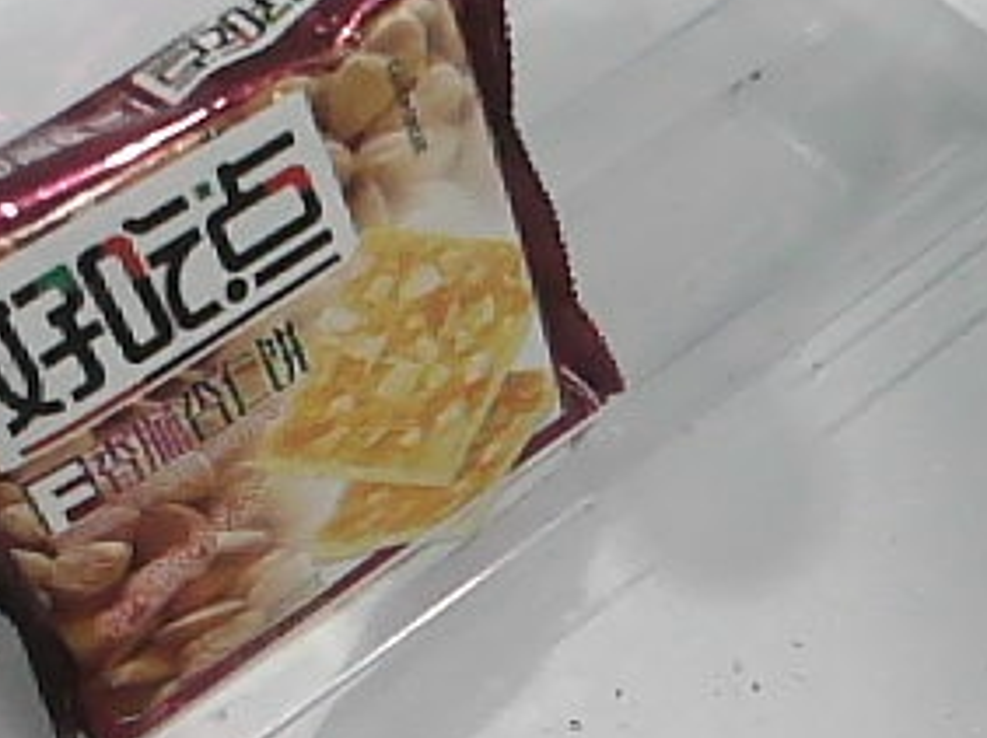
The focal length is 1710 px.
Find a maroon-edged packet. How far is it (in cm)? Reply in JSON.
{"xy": [218, 341], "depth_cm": 31.5}
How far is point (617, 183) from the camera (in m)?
0.454
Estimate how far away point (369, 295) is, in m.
0.332
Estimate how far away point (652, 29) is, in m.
0.482
